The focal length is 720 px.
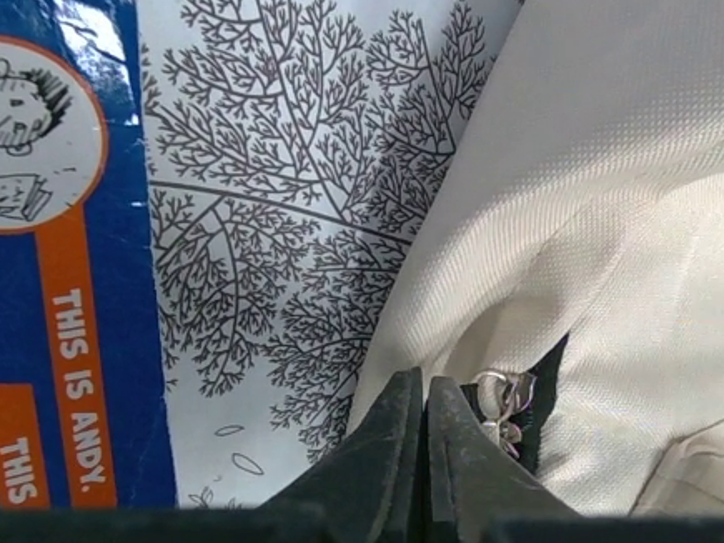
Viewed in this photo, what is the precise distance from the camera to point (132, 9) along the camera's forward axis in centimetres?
9.2

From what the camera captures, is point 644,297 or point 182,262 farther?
point 644,297

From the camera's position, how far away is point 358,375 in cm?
16.2

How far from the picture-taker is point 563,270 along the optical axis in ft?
0.513

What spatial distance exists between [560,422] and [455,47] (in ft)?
0.340

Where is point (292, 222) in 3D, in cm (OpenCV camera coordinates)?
(-1.3, -1.0, 14.5)

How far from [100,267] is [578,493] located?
6.37 inches

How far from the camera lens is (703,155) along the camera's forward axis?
122 mm

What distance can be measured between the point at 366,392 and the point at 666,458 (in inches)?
5.13

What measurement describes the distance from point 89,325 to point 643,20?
0.110 m

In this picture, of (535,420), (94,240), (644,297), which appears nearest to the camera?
(94,240)

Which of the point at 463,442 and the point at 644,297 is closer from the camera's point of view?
the point at 463,442

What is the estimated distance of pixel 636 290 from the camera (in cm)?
19.5

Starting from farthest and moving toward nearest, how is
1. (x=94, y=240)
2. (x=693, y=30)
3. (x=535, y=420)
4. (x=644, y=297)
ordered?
(x=644, y=297) > (x=535, y=420) > (x=693, y=30) > (x=94, y=240)

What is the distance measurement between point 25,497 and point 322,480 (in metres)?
0.045

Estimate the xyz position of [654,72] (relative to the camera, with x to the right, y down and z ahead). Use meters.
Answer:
(0.052, -0.035, 0.124)

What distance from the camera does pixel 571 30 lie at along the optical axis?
0.143 meters

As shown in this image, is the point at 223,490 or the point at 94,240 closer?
the point at 94,240

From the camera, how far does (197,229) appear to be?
135 millimetres

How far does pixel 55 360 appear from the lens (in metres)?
0.101

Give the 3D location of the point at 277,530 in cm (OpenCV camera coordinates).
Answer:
(-0.4, 1.3, 3.5)

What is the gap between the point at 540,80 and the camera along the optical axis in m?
0.142

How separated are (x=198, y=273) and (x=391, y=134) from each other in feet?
0.162
